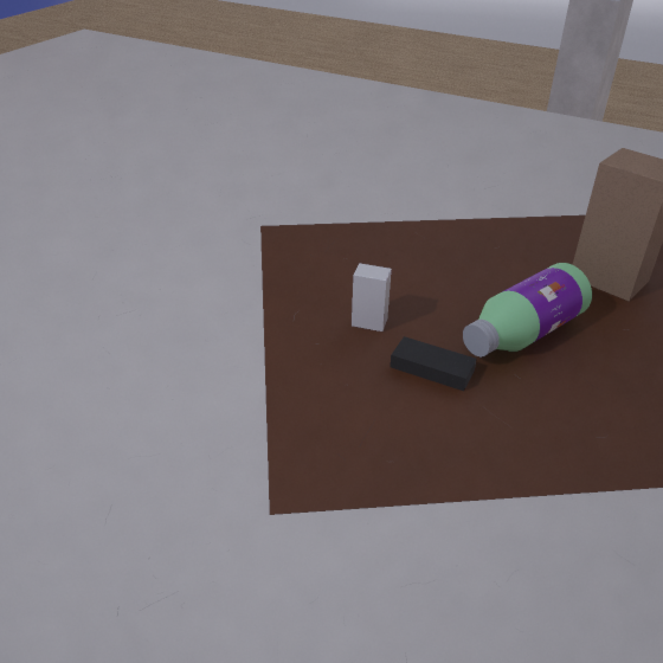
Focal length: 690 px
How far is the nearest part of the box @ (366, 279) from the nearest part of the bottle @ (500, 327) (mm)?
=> Around 75 millimeters.
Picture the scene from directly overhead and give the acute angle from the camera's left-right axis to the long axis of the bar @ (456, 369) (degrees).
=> Around 27 degrees.
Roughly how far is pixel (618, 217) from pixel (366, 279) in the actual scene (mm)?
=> Around 257 millimeters.
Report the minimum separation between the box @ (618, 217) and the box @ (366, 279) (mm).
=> Around 213 millimeters.
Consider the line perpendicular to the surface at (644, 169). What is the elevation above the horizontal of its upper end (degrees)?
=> Around 88 degrees.
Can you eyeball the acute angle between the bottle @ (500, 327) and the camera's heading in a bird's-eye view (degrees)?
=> Around 50 degrees.
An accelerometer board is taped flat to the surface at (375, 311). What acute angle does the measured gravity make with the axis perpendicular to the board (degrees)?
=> Around 90 degrees.
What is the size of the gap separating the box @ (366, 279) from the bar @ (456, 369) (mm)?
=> Around 29 millimeters.
